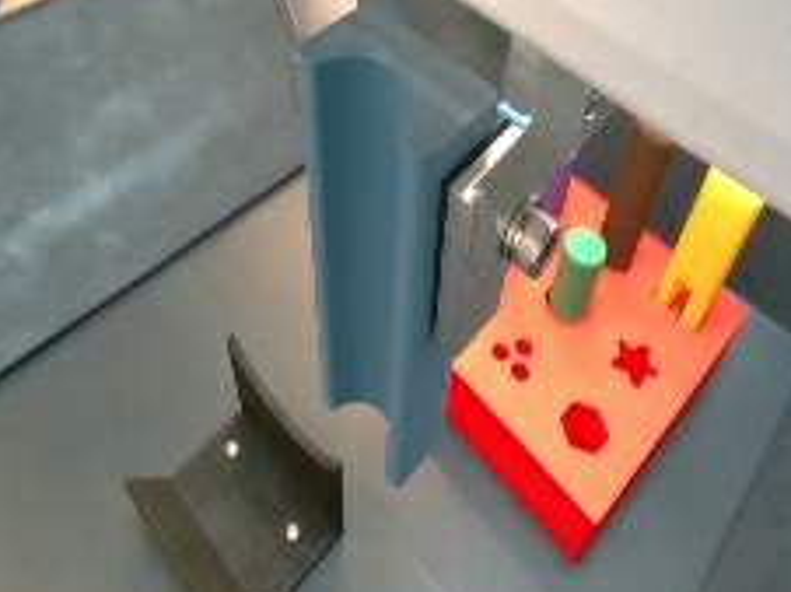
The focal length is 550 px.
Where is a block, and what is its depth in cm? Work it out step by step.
Location: (568, 415)
Edge pixels: (500, 478), (662, 246)
Size in the image = sqrt((662 - 500)**2 + (478 - 246)**2) = 283 px
True size ~ 23.1 cm
Distance from the camera = focal length * true size / size in the image = 550 * 23.1 / 283 = 44.9 cm
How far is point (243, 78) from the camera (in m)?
0.591
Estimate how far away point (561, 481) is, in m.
0.380
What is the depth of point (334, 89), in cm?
12.1
